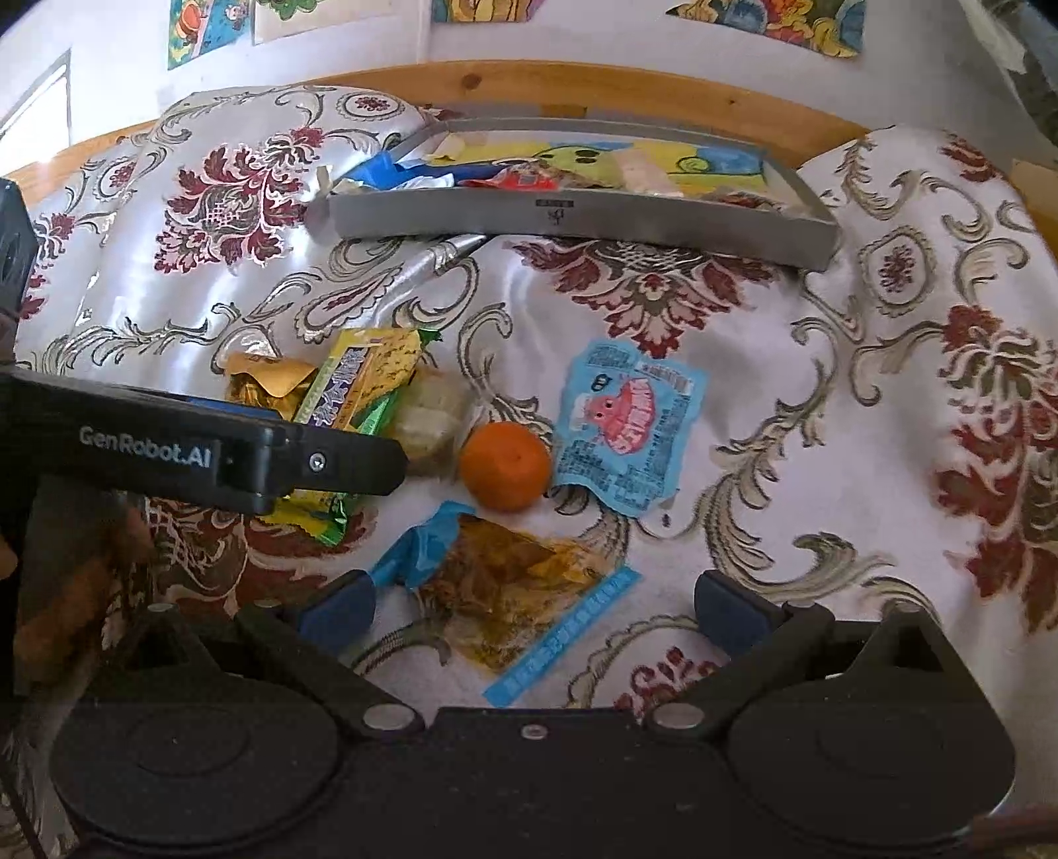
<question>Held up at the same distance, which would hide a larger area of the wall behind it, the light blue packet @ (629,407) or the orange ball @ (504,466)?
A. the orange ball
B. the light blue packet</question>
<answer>B.</answer>
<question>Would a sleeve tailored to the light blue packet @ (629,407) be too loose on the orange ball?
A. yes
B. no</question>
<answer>A.</answer>
